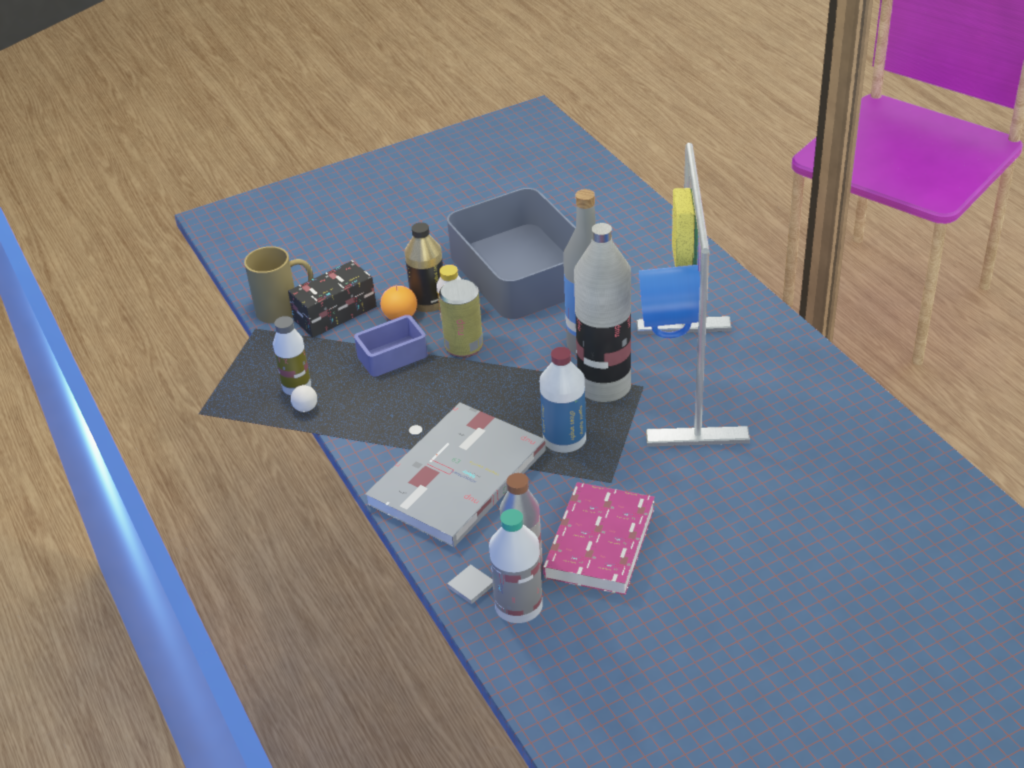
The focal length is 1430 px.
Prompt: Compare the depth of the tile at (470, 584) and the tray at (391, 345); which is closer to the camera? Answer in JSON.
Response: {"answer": "tile"}

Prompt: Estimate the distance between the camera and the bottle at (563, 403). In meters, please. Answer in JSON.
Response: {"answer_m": 2.18}

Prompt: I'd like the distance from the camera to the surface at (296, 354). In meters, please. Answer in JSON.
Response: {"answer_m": 2.33}

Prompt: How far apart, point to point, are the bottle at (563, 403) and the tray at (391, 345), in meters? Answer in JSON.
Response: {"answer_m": 0.42}

